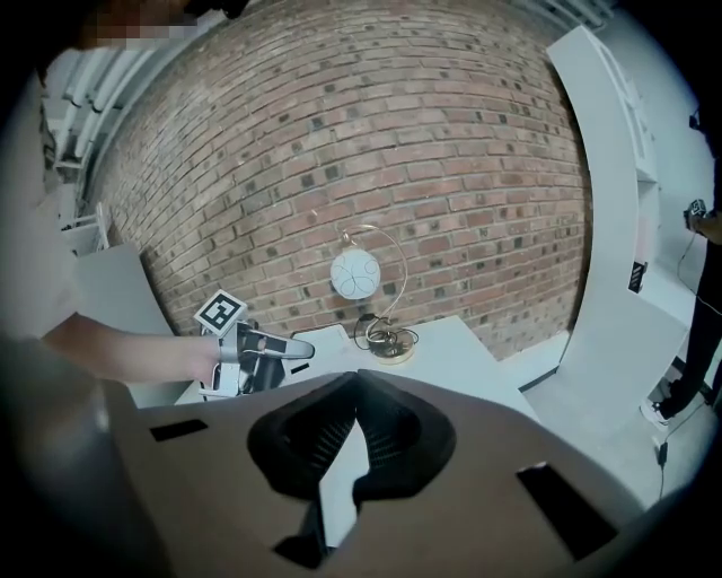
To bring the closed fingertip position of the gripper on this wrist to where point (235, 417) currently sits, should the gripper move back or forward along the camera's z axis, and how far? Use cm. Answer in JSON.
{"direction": "back", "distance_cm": 6.3}

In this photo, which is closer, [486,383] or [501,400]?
[501,400]

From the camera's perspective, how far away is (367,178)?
466 mm

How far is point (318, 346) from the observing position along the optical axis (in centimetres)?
52.0

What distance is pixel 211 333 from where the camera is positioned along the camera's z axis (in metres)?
0.198

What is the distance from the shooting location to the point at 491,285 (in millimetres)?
573

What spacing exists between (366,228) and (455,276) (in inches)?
14.11

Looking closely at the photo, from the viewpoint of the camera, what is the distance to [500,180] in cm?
43.5

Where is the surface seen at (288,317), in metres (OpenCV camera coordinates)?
(-0.285, 0.127, 0.649)

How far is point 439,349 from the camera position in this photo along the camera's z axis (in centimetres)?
48.9

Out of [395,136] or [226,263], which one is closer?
[395,136]

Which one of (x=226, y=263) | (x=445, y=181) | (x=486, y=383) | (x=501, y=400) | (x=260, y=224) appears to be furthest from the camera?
(x=226, y=263)

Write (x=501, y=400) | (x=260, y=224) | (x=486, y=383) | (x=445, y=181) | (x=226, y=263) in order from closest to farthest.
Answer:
1. (x=501, y=400)
2. (x=486, y=383)
3. (x=445, y=181)
4. (x=260, y=224)
5. (x=226, y=263)

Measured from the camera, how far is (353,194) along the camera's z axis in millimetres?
486

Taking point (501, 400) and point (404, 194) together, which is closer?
point (501, 400)

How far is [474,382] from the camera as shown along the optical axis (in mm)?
346

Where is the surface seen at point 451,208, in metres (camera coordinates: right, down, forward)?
(0.301, -0.253, 0.486)

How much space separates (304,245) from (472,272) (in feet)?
1.991

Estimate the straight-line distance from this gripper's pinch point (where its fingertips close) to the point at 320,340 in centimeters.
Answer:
47.3

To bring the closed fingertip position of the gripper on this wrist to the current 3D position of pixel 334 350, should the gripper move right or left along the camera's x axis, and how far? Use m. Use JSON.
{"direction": "left", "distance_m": 0.072}

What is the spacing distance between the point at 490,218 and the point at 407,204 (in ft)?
1.010

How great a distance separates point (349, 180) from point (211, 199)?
53.0 centimetres

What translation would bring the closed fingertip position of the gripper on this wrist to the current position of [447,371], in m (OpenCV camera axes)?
(0.247, 0.181, 0.298)

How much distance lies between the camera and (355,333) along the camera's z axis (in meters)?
0.655

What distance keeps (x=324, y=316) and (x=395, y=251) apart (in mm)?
356

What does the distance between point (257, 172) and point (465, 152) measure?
2.253 ft

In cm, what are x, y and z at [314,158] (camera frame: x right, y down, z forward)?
(-13.9, -39.4, 44.5)
